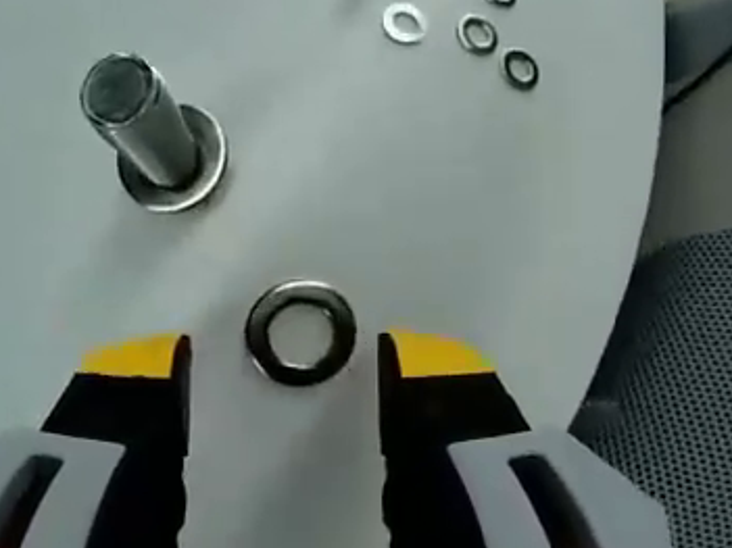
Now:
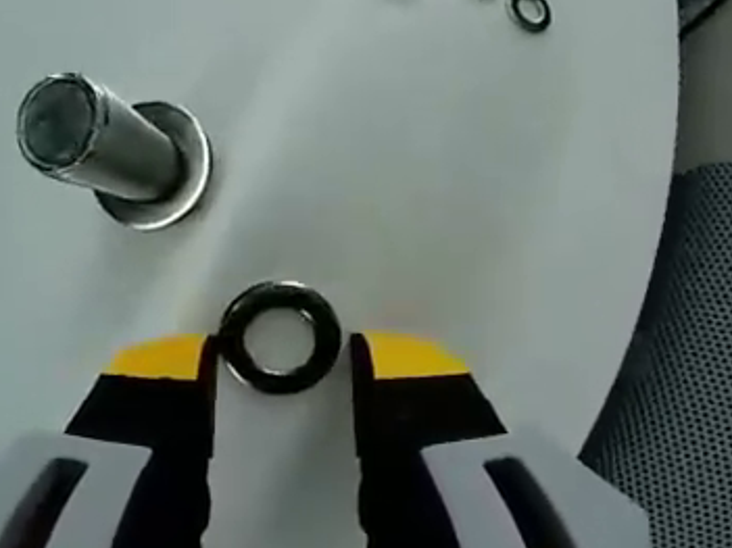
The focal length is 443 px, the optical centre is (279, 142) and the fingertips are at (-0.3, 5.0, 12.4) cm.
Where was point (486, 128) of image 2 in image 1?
[473, 168]
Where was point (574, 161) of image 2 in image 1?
[551, 206]
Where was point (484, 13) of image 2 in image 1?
[480, 69]
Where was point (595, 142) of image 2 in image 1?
[572, 192]
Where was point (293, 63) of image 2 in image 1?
[306, 92]
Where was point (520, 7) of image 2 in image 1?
[511, 67]
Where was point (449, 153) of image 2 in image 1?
[438, 185]
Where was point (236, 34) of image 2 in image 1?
[260, 61]
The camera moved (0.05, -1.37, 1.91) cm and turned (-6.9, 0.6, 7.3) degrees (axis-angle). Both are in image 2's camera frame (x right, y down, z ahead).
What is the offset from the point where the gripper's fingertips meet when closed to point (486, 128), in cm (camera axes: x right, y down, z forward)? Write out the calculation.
Same point in image 1: (473, 168)
Lens distortion: significant, but it mostly cancels in the depth
Without the rotation = (473, 168) rotated by (6.9, -0.6, -7.3) degrees = (467, 90)
Shift in y = 90 − 128 = -38 px
Pixels from centre = 90 − 142 = -52 px
Depth = (focal length × move down − pixels from centre × move ahead) / shift = (443 × (-1.37) − (-52) × 1.91) / (-38) = (-606.91 − (-99.32)) / (-38) = -507.59 / (-38) = 13.4 cm
Right of the camera ≈ 6.8 cm
Down from the camera ≈ -0.5 cm
Offset = (right, down, depth) − fingertips = (6.8, -0.5, 13.4) − (-0.3, 5.0, 12.4) = (7.1, -5.5, 1.0) cm
Between the fingers? no
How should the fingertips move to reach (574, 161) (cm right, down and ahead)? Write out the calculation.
Same point in image 1: (551, 206)
Lens distortion: significant, but it mostly cancels in the depth
Without the rotation = (551, 206) rotated by (6.9, -0.6, -7.3) degrees = (546, 118)
Shift in y = 118 − 161 = -43 px
Pixels from centre = 118 − 142 = -24 px
Depth = (focal length × move down − pixels from centre × move ahead) / shift = (443 × (-1.37) − (-24) × 1.91) / (-43) = (-606.91 − (-45.84)) / (-43) = -561.07 / (-43) = 13.0 cm
Right of the camera ≈ 10.3 cm
Down from the camera ≈ 0.7 cm
Offset = (right, down, depth) − fingertips = (10.3, 0.7, 13.0) − (-0.3, 5.0, 12.4) = (10.6, -4.3, 0.6) cm
Between the fingers? no
